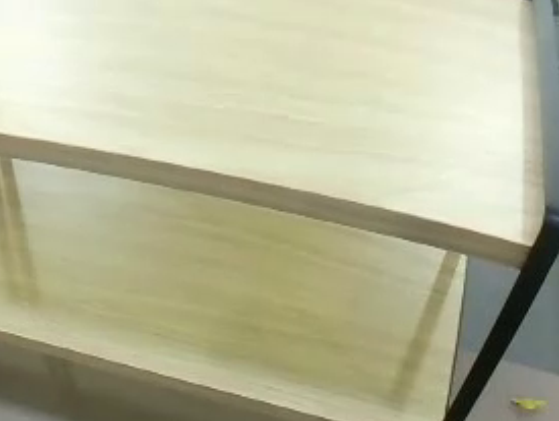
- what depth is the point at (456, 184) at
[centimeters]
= 31.3
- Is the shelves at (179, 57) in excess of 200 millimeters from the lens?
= Yes
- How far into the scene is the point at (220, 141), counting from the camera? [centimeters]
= 32.0
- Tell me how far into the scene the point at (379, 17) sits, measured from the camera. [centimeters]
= 39.6
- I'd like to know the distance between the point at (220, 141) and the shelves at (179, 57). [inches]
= 2.6
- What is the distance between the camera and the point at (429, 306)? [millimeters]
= 491
